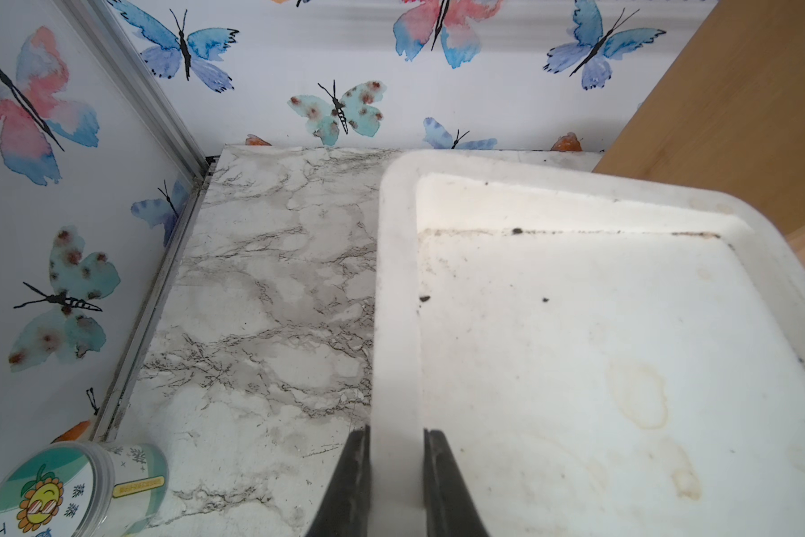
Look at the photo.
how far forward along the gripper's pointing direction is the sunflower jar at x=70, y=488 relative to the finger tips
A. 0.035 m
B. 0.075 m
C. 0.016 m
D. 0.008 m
B
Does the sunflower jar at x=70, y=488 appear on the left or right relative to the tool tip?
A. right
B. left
B
